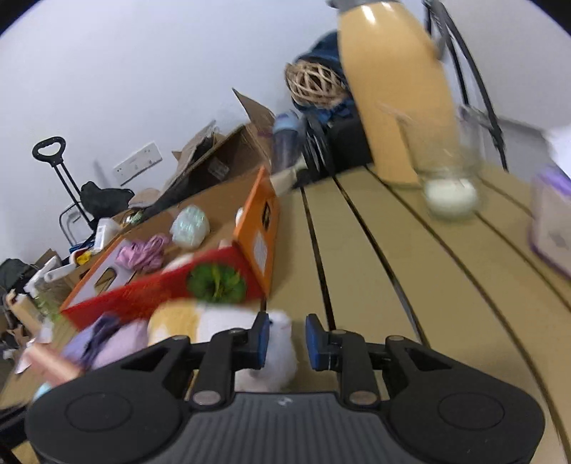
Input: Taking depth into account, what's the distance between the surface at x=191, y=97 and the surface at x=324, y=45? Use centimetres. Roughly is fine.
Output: 51 centimetres
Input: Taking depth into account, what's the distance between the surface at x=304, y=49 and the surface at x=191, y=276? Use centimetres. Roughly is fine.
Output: 92 centimetres
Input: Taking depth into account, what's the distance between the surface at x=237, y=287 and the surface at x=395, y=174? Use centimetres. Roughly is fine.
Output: 24 centimetres
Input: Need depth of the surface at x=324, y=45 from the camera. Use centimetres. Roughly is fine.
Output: 62 centimetres
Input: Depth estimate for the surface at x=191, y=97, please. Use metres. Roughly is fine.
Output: 0.81 metres
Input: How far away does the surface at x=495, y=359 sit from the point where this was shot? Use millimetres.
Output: 112 millimetres
